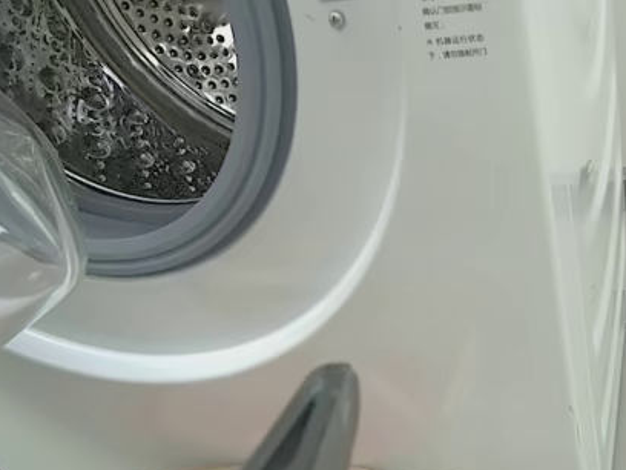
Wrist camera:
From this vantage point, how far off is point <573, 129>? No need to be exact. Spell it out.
Forty-two centimetres
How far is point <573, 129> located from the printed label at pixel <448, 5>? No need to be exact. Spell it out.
Thirteen centimetres
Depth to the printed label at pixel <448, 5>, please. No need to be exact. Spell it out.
Thirty-three centimetres
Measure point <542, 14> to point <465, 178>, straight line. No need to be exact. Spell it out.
Eight centimetres
